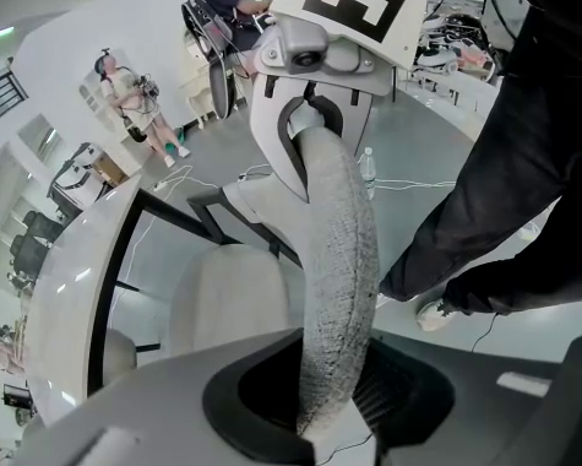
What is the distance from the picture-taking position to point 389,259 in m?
0.859

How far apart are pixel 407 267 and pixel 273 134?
1.906 ft

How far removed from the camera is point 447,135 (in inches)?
46.53

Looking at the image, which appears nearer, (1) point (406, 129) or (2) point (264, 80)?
(2) point (264, 80)

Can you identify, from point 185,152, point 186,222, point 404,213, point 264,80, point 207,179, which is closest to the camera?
point 264,80

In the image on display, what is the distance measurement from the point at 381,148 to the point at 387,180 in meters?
0.383

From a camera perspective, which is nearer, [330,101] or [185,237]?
[330,101]

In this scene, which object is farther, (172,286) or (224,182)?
(224,182)

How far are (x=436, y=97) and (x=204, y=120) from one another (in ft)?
12.560

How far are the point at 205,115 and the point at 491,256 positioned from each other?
4116 millimetres

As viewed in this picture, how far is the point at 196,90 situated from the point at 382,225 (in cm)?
339.0

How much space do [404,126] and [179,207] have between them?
2.285m

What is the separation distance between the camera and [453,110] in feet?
4.969

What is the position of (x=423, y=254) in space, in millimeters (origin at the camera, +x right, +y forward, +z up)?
(360, 422, -58)

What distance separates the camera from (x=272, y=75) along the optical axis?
0.108 meters

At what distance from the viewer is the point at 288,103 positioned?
11.9 centimetres

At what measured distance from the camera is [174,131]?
2.962m

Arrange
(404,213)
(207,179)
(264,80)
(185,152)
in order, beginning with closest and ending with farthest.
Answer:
(264,80) → (404,213) → (207,179) → (185,152)

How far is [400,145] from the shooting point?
126.2 cm

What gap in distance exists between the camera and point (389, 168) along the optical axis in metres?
1.162

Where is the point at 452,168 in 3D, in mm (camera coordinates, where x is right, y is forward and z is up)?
(1161, 998, 492)

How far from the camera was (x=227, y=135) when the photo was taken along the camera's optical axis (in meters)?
2.283

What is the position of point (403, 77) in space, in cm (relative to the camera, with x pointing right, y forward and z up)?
(187.2, 231.6, 280.5)
